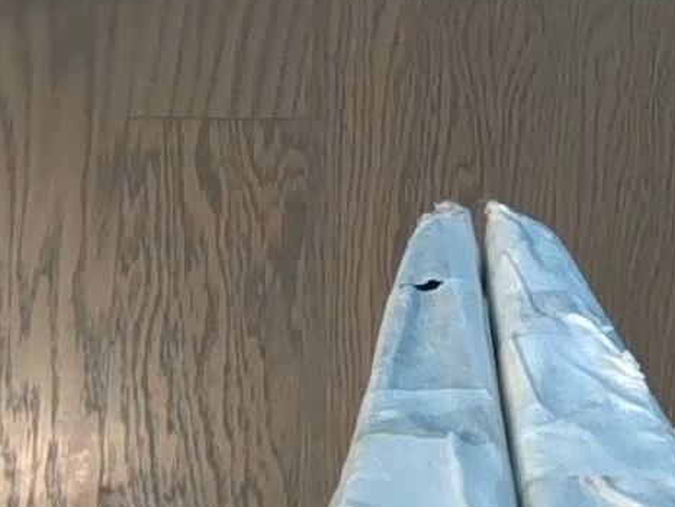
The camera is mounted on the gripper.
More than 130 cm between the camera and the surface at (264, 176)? No.
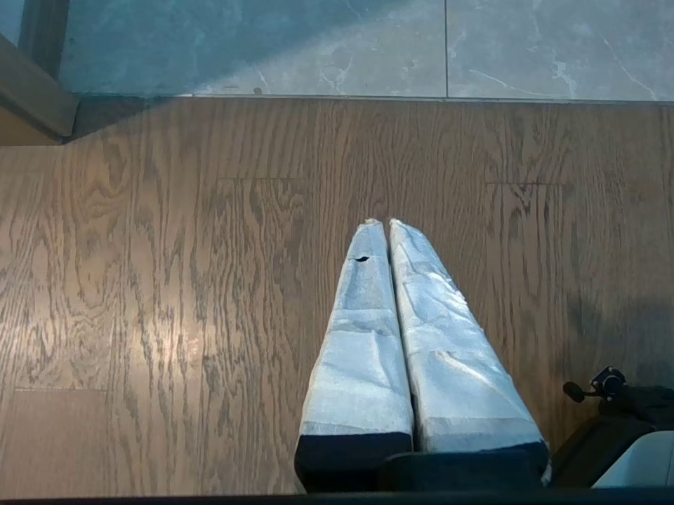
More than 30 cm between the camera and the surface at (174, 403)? Yes.
